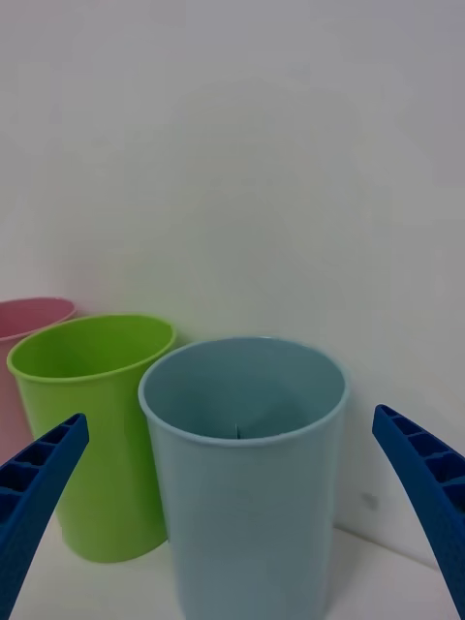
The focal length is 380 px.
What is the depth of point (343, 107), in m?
0.301
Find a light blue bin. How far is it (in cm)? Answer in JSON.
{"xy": [252, 484], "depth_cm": 24.5}
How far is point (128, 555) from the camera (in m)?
0.394
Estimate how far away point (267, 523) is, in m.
0.260
